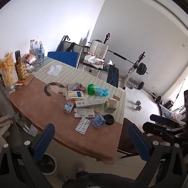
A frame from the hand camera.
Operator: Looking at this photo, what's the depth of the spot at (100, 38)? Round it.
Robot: 81 inches.
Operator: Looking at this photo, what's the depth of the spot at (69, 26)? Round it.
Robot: 43 inches.
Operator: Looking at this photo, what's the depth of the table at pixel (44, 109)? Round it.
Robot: 20 inches.
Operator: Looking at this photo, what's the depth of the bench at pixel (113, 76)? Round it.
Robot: 82 inches.
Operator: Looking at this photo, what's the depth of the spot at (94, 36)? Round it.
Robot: 82 inches.
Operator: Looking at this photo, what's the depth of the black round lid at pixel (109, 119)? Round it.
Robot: 24 inches.
